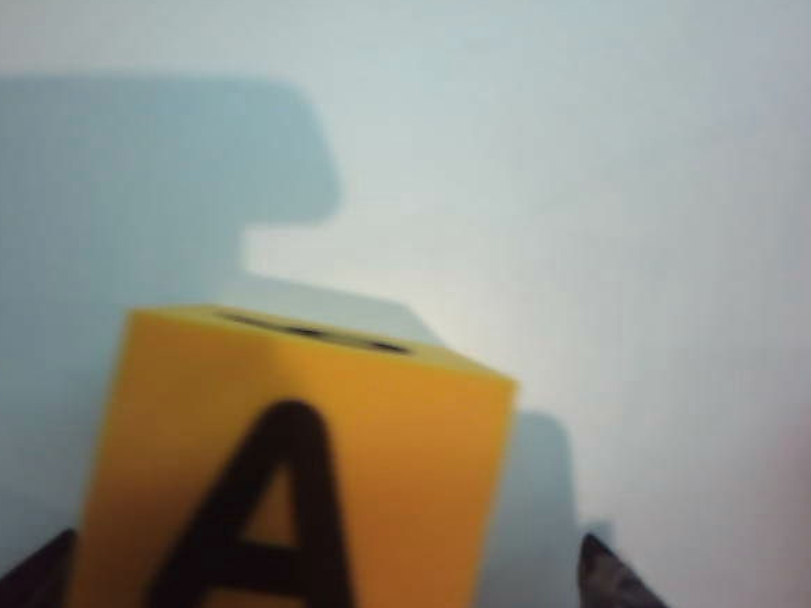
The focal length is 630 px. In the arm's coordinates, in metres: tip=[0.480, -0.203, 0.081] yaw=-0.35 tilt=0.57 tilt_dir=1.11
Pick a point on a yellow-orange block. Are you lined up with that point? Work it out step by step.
Yellow-orange block: pixel (297, 472)
Going straight down, the gripper lands at: (328, 556)
Gap right in the picture ≈ -0.004 m
Gap up in the picture ≈ 0.016 m
Picture right, in the arm's axes = (cos(yaw), sin(yaw)) = (cos(-0.35), sin(-0.35)) = (0.939, -0.343)
Picture up, in the arm's axes = (-sin(yaw), cos(yaw)) = (0.343, 0.939)
Move = gap right × picture right + gap up × picture up = -0.004 × (0.939, -0.343) + 0.016 × (0.343, 0.939) = (0.002, 0.016) m
New position = tip + move = (0.480, -0.203) + (0.002, 0.016) = (0.482, -0.187) m
Length of the move = √(0.002² + 0.016²) = 0.016 m
Lined up (within 0.02 m)? 0.016 < 0.02, so yes
